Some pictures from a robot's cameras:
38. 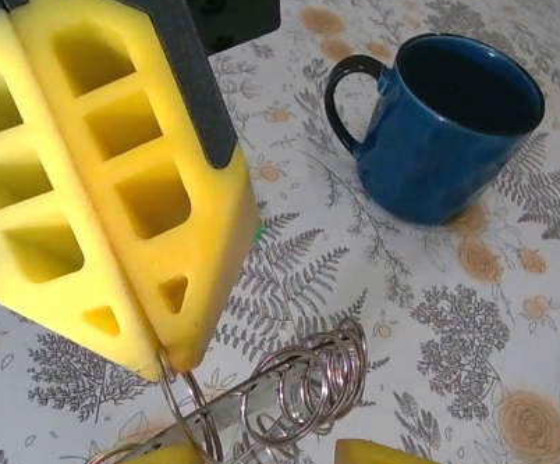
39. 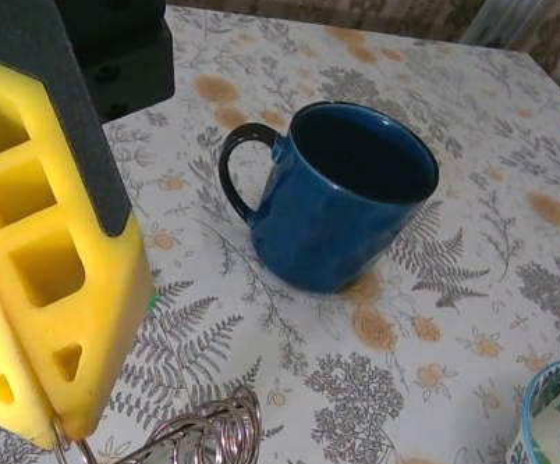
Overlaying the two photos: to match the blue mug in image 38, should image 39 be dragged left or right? right
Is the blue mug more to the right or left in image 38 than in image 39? right
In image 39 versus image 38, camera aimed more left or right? right
